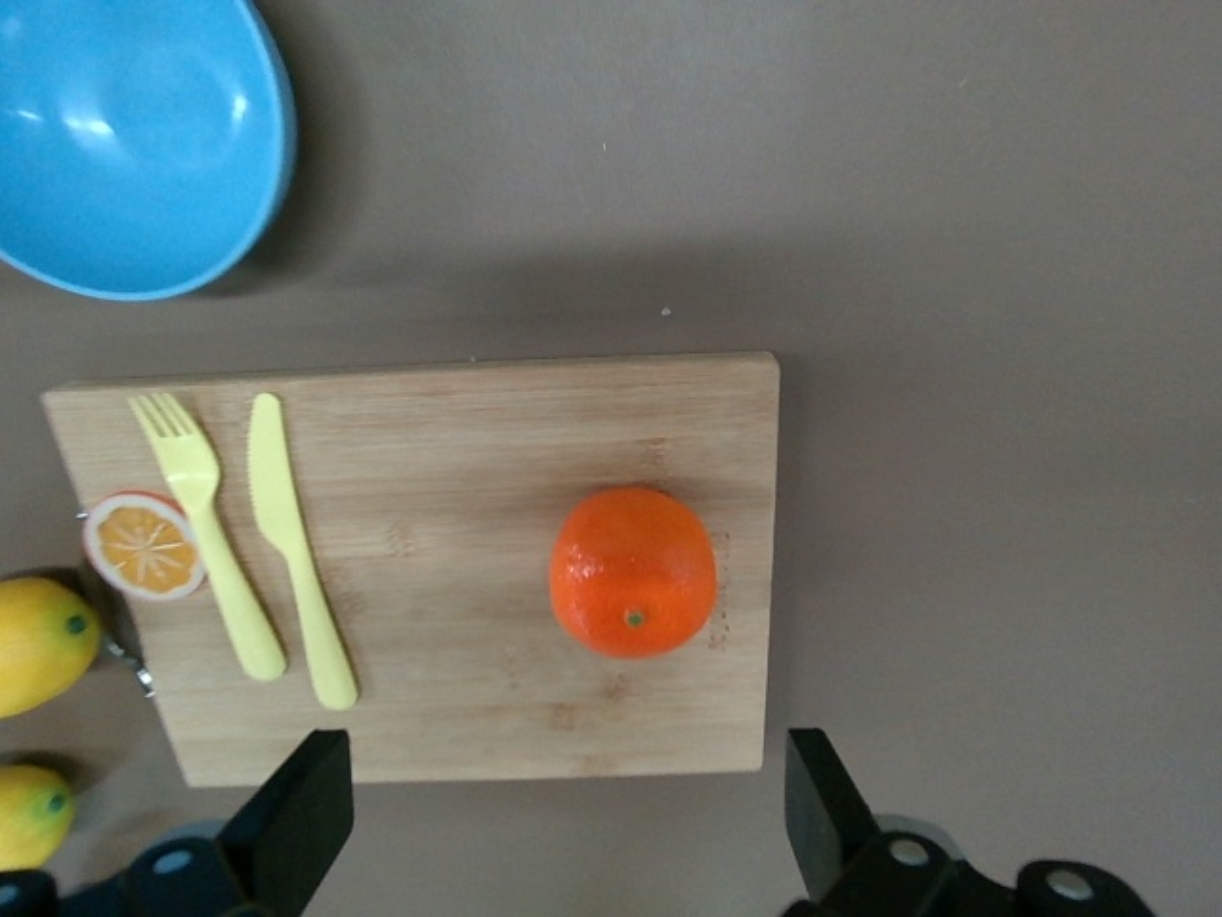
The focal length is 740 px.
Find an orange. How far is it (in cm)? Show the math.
Pixel: (634, 568)
Edge pixels: (633, 488), (633, 656)
Span in pixels = 656 - 488 = 168 px
Actual span ≈ 7.2 cm
Depth = focal length · actual span / span in pixels = 740 · 7.2 / 168 = 31.7 cm
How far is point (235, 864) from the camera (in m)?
0.111
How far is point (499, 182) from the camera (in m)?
0.305
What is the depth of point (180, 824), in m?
0.447
